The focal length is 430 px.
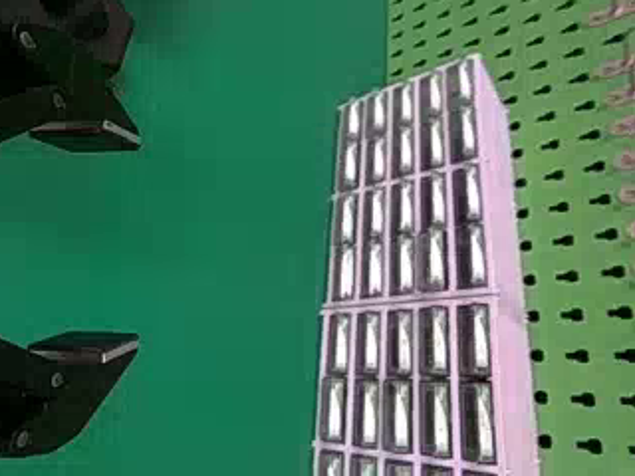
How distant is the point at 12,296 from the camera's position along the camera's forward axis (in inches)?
11.37

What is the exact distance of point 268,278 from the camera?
0.505 m

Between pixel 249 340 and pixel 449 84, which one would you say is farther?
pixel 449 84

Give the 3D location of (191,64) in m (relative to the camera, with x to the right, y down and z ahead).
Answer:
(-0.132, -0.182, 0.451)

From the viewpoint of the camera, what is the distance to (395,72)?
0.859 metres

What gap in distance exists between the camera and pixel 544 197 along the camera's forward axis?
23.55 inches

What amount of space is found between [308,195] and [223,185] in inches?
6.15

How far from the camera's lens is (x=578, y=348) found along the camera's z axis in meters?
0.512

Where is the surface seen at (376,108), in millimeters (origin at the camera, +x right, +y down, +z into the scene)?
(85, -190, 627)

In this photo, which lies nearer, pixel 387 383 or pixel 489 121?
pixel 387 383

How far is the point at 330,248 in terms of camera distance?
1.999ft

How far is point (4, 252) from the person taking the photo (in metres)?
0.288

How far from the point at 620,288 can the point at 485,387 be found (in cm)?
23.8

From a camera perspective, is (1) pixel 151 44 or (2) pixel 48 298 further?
(1) pixel 151 44

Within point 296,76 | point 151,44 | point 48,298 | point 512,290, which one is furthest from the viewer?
point 296,76

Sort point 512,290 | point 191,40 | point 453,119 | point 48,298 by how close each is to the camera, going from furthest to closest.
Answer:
1. point 453,119
2. point 512,290
3. point 191,40
4. point 48,298

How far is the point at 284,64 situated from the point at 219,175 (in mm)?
221

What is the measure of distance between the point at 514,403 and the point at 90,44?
50.8 cm

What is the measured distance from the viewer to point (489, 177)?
513mm

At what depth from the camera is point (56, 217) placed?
31.8 centimetres

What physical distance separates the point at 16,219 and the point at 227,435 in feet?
0.894

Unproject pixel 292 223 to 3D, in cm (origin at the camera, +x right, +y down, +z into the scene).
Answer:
(-3.2, -1.9, 55.7)

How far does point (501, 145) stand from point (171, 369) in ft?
1.670
